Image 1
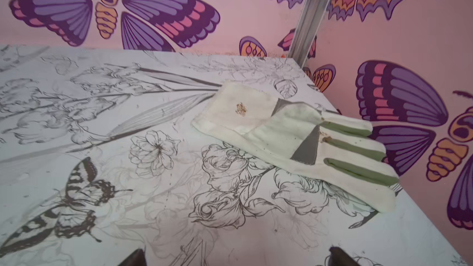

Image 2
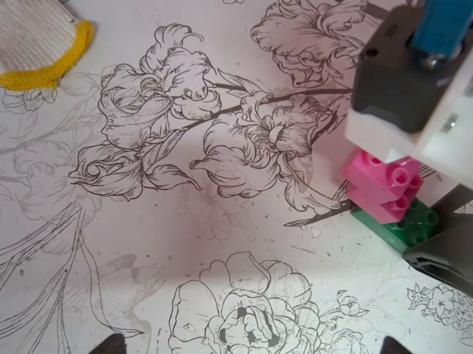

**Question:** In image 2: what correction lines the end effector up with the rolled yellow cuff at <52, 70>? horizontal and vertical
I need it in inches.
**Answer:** 5.6 inches left; 3.4 inches up.

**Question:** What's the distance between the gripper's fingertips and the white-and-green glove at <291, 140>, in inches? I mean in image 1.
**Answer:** 5.9 inches.

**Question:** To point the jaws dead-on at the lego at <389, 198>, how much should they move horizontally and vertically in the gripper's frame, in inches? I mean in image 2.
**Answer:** 3.0 inches right; 1.1 inches up.

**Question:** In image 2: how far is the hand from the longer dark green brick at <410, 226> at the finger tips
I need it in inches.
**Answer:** 5.3 inches.

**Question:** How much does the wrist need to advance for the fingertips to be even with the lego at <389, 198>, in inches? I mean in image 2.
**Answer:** 2.7 inches.

